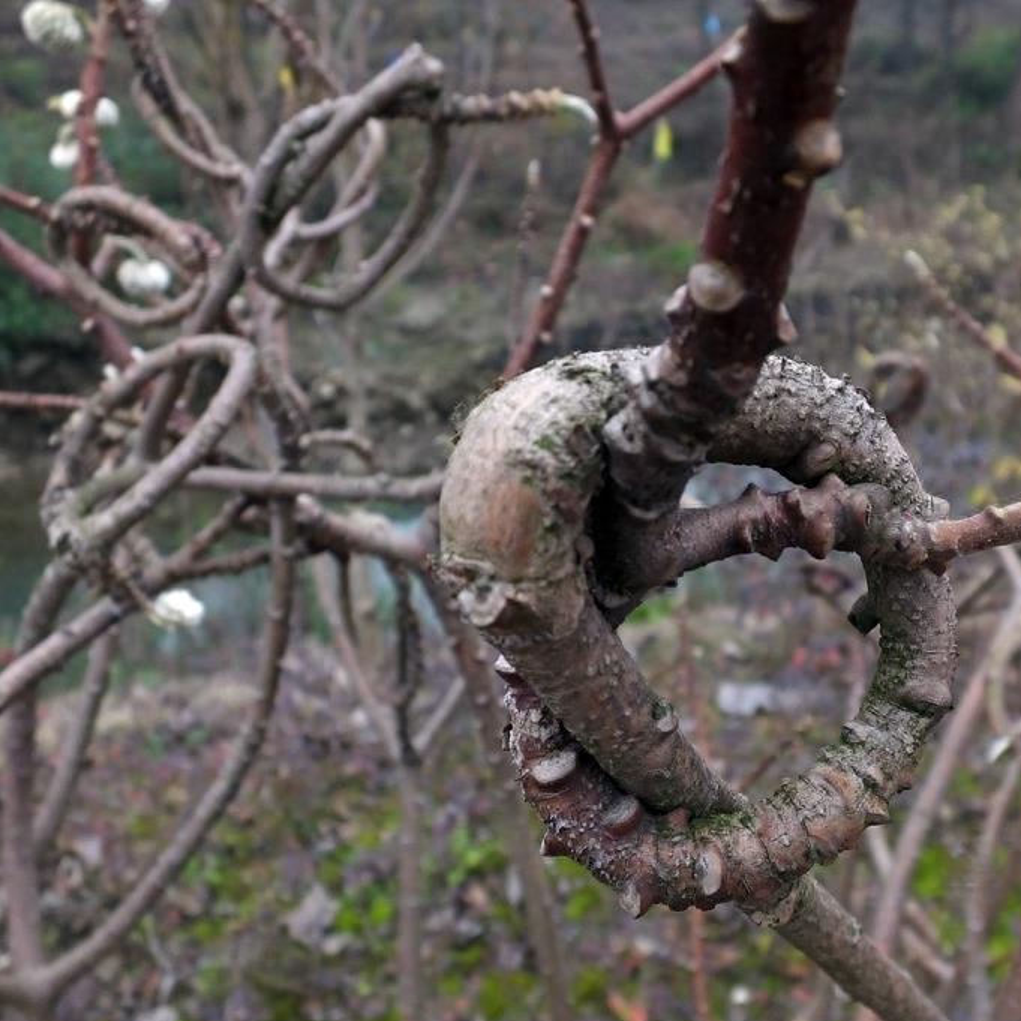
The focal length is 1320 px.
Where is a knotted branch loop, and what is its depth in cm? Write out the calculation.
Pixel: (601, 691)
Opposite edges: (561, 360), (795, 880)
Size in pixels = √((795 − 561)² + (880 − 360)²) = 570 px
Physical size ≈ 7.5 cm
Depth = focal length × physical size / size in pixels = 1320 × 7.5 / 570 = 17.4 cm
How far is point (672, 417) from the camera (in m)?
0.142
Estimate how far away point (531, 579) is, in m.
0.148
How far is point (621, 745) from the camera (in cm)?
17.0
